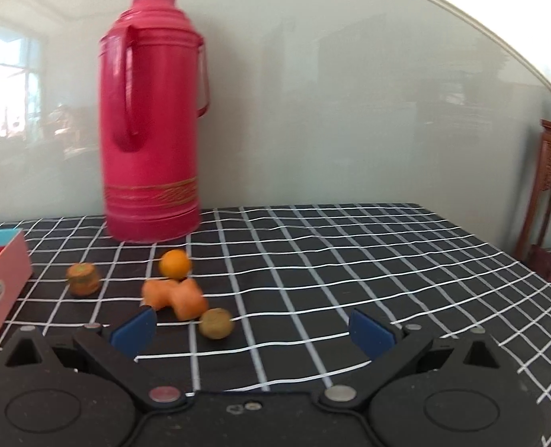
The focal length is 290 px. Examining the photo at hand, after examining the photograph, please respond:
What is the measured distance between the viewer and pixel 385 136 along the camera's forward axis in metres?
0.571

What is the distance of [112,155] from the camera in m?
0.326

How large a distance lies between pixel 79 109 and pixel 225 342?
1.457 ft

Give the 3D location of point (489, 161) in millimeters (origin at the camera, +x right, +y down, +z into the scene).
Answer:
(631, -190, 695)

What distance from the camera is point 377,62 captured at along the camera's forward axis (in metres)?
0.512

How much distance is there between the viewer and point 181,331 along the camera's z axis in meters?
0.220

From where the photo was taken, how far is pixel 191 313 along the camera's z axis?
0.221 meters

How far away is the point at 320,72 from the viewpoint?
491 millimetres

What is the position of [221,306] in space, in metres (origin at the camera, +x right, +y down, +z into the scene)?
(-0.048, 0.074, 0.257)

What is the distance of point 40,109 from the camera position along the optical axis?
0.367 m

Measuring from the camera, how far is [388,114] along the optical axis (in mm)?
556

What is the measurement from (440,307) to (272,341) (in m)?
0.183

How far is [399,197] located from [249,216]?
361 mm

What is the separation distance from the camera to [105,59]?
27.9 centimetres

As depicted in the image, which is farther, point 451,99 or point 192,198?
point 451,99

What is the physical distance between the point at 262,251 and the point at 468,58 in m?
0.736

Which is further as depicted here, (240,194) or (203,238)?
(240,194)

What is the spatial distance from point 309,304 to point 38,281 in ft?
0.961

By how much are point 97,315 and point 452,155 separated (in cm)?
78.1

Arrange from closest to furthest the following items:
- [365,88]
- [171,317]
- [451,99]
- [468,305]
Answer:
1. [171,317]
2. [468,305]
3. [365,88]
4. [451,99]

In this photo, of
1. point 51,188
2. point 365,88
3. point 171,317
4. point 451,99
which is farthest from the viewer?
point 451,99

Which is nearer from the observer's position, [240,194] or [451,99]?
[240,194]

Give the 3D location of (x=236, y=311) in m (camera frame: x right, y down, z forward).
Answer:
(-0.033, 0.077, 0.250)
